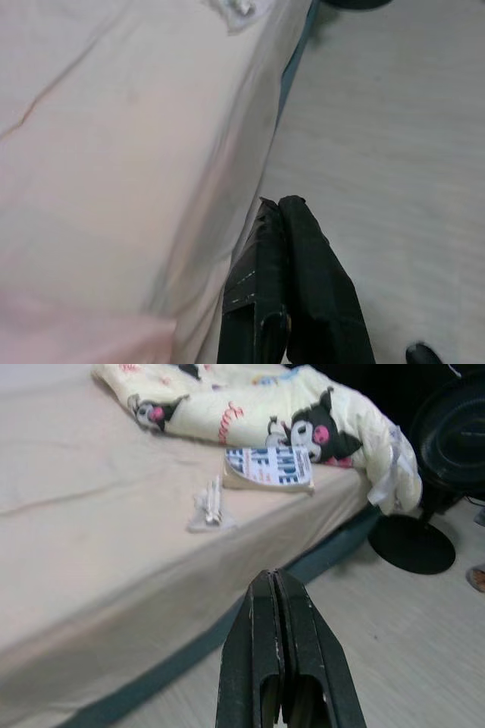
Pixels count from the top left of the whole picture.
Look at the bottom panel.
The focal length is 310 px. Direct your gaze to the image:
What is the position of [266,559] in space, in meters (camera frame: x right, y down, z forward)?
(0.058, 0.037, 0.720)

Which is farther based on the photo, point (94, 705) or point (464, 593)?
point (464, 593)

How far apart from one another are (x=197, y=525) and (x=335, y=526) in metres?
0.423

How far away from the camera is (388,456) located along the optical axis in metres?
0.725

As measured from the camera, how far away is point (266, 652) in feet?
0.235

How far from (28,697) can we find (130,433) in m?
0.623

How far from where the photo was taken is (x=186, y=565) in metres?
0.572

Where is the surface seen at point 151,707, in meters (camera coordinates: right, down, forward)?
(-0.222, 0.403, 0.761)

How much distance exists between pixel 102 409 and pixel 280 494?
609mm

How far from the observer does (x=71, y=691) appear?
0.541 meters

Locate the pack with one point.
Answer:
(269, 466)

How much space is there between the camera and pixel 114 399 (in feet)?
3.139

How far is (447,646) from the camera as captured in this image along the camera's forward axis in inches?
35.23

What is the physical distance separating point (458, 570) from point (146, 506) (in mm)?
1105

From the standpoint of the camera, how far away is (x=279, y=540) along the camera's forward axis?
2.316 ft

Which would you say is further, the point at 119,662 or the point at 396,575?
the point at 396,575

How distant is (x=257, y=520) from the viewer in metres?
0.634

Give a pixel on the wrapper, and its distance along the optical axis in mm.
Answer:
[210, 507], 613 mm

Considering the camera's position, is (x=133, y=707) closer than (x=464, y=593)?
Yes
